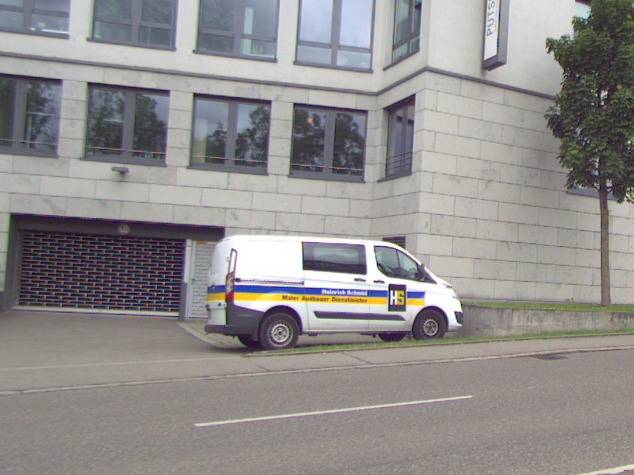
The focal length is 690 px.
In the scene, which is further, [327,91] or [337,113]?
[337,113]

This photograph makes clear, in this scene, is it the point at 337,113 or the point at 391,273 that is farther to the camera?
the point at 337,113

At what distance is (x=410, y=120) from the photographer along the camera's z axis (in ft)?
57.8

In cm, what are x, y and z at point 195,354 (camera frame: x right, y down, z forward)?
(-182, 175, 1130)

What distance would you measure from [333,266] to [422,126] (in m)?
5.95

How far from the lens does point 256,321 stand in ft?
40.0

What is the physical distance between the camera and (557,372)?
870cm

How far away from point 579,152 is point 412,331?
6267 mm

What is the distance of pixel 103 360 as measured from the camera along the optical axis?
10.6m

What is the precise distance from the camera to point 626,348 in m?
11.3

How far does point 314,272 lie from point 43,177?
414 inches

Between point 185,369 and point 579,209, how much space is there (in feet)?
42.3

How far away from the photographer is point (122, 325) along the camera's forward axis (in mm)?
16593

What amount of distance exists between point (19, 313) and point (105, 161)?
4.33 meters

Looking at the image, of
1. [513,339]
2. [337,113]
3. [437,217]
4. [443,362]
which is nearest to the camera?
[443,362]

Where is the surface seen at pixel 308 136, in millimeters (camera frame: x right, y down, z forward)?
(-185, -2934, 21385)

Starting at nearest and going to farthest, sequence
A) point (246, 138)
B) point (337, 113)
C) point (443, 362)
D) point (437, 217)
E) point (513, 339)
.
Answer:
point (443, 362) < point (513, 339) < point (437, 217) < point (337, 113) < point (246, 138)

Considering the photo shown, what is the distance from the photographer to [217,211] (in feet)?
65.7

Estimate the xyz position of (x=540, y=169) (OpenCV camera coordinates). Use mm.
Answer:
(6154, -1826, 18365)

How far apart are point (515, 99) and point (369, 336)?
7851 millimetres

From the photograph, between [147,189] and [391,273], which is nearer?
[391,273]

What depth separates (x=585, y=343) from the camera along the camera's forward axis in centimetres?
1181

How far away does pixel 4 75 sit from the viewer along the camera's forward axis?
20.3 meters
